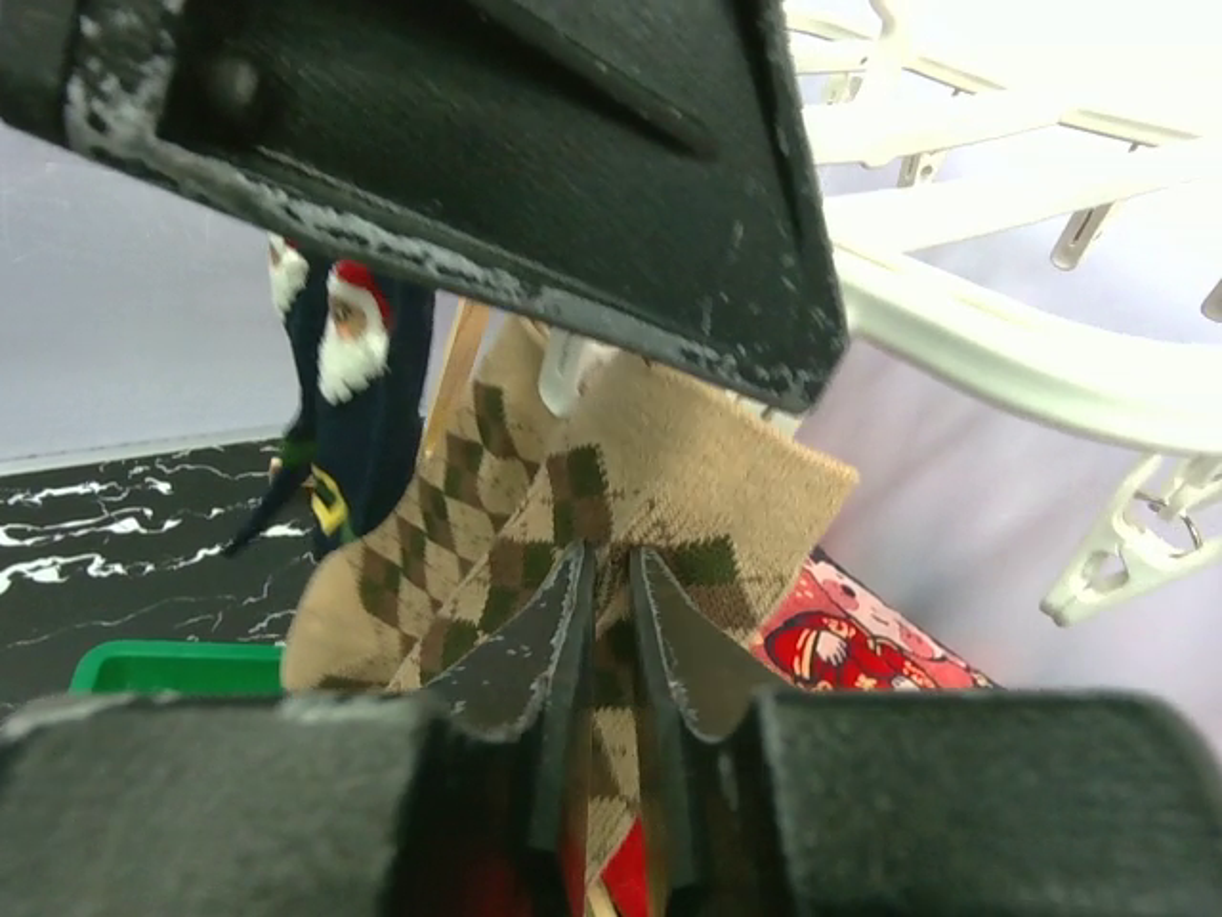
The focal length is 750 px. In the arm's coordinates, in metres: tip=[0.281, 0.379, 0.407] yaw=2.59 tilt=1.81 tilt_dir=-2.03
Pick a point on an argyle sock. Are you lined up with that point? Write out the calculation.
Argyle sock: pixel (663, 467)
Spot straight below the gripper: (609, 564)
Gap right in the picture ~ 0.003 m
Gap up in the picture ~ 0.005 m
Picture right, in the arm's axes = (cos(yaw), sin(yaw)) = (cos(2.59), sin(2.59)) = (-0.852, 0.524)
Picture up, in the arm's axes = (-sin(yaw), cos(yaw)) = (-0.524, -0.852)
Move = gap right * picture right + gap up * picture up = 0.003 * (-0.852, 0.524) + 0.005 * (-0.524, -0.852) = (-0.005, -0.003) m
Goal = tip + move = (0.281, 0.379) + (-0.005, -0.003) = (0.276, 0.376) m
Distance to move = sqrt((-0.005)**2 + (-0.003)**2) = 0.006 m
Lined up (within 0.02 m)? 0.006 < 0.02, so yes
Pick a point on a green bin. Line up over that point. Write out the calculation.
Green bin: pixel (146, 667)
Spot straight below the gripper: (609, 564)
Gap right in the picture ~ -0.170 m
Gap up in the picture ~ 0.176 m (as if seen from straight overhead; perspective puts the point's pixel below the landing spot)
Picture right, in the arm's axes = (cos(yaw), sin(yaw)) = (cos(2.59), sin(2.59)) = (-0.852, 0.524)
Picture up, in the arm's axes = (-sin(yaw), cos(yaw)) = (-0.524, -0.852)
Move = gap right * picture right + gap up * picture up = -0.170 * (-0.852, 0.524) + 0.176 * (-0.524, -0.852) = (0.053, -0.239) m
Goal = tip + move = (0.281, 0.379) + (0.053, -0.239) = (0.334, 0.140) m
Distance to move = sqrt(0.053**2 + (-0.239)**2) = 0.245 m
Lined up already (within 0.02 m)? 0.245 >= 0.02, so no
